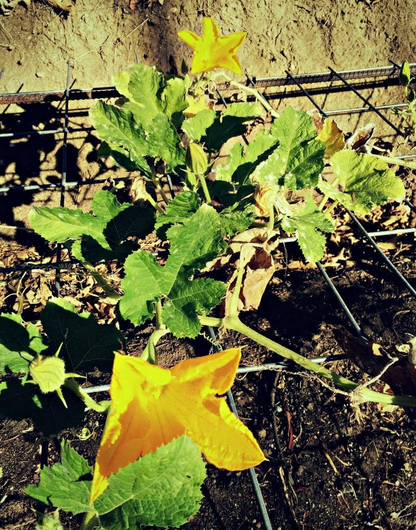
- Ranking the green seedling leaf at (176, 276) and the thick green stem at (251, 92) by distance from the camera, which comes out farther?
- the thick green stem
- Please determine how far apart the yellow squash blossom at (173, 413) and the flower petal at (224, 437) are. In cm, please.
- 6.2 cm
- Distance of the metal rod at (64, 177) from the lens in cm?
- 85.3 cm
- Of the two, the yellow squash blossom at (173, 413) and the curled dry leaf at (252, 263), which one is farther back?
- the curled dry leaf
